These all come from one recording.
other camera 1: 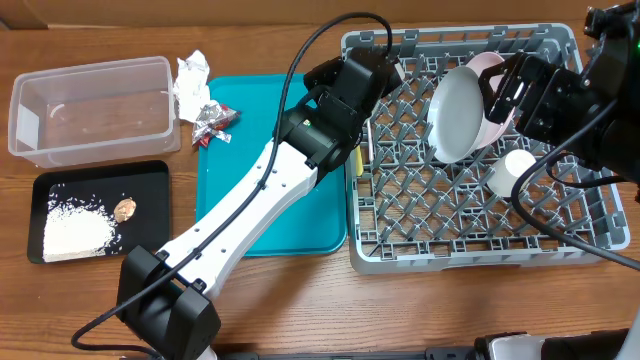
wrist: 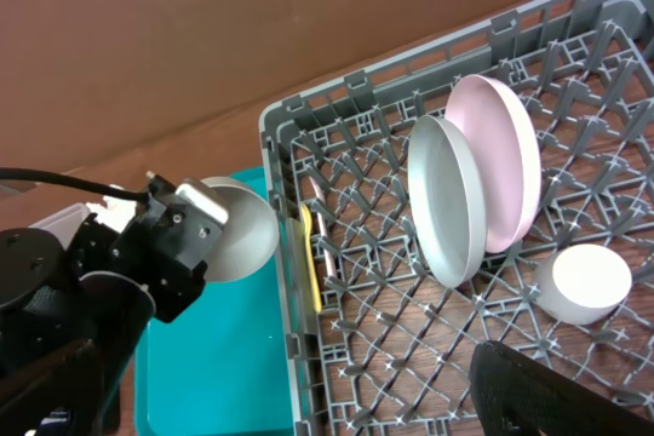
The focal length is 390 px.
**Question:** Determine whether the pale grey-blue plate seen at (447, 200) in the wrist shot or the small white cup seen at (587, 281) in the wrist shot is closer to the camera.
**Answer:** small white cup

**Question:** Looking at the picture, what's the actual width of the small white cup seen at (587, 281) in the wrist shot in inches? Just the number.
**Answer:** 3.4

